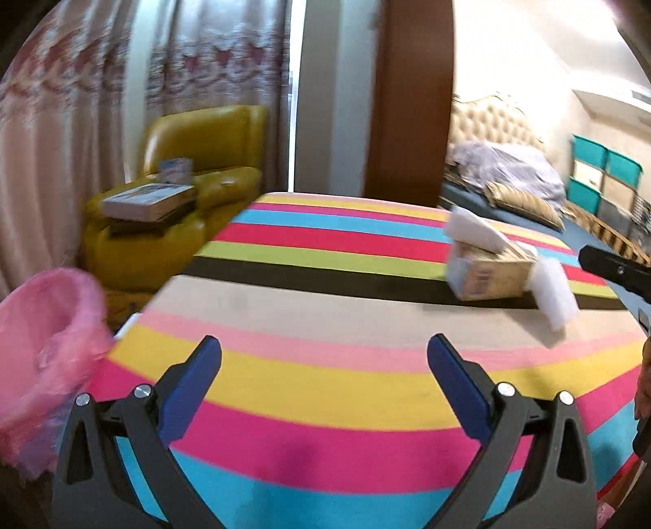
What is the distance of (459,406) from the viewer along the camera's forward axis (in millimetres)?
74

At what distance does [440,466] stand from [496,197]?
152.0 centimetres

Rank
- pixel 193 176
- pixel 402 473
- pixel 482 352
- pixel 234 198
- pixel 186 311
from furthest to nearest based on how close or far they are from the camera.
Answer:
pixel 193 176
pixel 234 198
pixel 186 311
pixel 482 352
pixel 402 473

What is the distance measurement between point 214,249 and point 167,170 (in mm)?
1143

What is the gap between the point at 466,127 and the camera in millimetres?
1634

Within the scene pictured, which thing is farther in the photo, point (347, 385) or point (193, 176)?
point (193, 176)

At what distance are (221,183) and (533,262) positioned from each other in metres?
0.960

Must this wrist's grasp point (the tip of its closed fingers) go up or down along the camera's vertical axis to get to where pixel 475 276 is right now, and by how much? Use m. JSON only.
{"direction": "up", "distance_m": 0.026}

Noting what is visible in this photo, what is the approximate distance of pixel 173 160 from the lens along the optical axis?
105.9cm

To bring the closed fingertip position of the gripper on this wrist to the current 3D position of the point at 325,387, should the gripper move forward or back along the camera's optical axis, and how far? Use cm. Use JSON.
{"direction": "forward", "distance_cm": 2.2}

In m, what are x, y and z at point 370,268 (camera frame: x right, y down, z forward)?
(0.052, 0.001, 0.282)

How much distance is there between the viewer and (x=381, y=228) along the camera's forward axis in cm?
38.6

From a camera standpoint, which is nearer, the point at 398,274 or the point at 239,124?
the point at 398,274

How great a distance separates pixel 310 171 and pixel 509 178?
1442mm

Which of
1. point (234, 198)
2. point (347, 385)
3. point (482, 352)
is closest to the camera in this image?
point (347, 385)

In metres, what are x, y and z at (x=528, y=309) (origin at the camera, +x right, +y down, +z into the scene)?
(0.242, 0.050, 0.223)

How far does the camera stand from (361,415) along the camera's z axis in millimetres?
136

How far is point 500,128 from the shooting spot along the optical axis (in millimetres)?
1627

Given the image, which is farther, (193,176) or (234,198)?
(193,176)

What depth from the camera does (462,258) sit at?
0.786 feet

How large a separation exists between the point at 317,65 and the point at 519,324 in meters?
1.595

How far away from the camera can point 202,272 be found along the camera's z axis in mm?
260

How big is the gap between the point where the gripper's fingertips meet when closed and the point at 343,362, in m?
0.055

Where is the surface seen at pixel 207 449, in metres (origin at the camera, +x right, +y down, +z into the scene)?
(-0.069, 0.106, 0.105)

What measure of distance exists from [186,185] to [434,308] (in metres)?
1.253

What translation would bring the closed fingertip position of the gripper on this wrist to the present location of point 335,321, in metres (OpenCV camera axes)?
(0.009, 0.011, 0.077)

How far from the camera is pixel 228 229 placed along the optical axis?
0.358m
